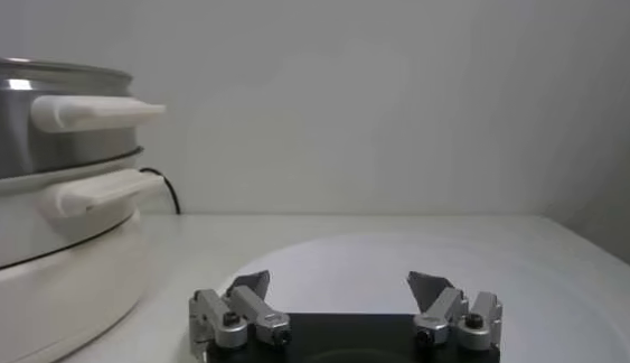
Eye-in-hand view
Of the plate near [544, 287] and the spot at [142, 62], the one in front from the camera's view is the plate near [544, 287].
The camera is separated from the spot at [245, 29] by 59.8 cm.
The depth at the spot at [481, 271] is 37.7 cm.
